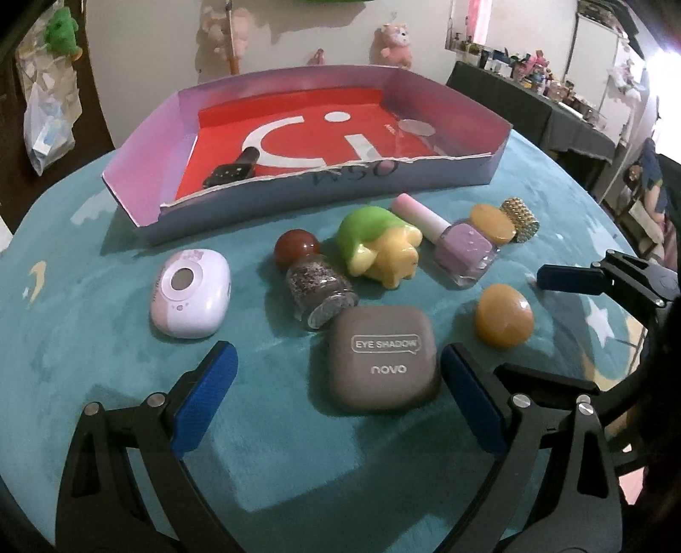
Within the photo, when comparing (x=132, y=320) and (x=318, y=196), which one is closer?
(x=132, y=320)

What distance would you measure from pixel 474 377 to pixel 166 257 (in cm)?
19.0

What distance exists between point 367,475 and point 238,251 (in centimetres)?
14.5

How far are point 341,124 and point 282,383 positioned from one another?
0.285 meters

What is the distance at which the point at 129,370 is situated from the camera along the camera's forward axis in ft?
0.346

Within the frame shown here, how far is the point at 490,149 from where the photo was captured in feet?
0.671

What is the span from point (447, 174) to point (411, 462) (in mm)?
199

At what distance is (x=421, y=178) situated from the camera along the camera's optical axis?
0.186 metres

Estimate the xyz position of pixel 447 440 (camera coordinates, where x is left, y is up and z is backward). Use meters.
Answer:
(-0.051, -0.079, -0.096)

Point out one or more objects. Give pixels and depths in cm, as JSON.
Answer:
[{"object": "shallow purple box", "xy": [323, 187], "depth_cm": 16.4}, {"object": "glitter bottle", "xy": [317, 289], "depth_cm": 11.5}, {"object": "green-yellow toy", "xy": [377, 246], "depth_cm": 12.9}, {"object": "black smartwatch", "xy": [232, 169], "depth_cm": 17.2}, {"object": "purple nail polish", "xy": [461, 246], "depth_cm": 14.4}, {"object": "grey eye-shadow case", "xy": [383, 357], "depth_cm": 10.4}]

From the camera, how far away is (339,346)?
4.30 inches

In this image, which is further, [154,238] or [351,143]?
[351,143]

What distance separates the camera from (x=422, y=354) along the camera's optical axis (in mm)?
105

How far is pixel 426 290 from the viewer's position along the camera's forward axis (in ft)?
0.480

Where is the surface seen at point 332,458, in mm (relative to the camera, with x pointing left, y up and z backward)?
(2, -81, -92)

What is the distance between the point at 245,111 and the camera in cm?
27.9

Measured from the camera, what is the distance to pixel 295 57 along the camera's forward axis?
0.872 metres

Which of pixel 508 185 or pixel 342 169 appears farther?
pixel 508 185
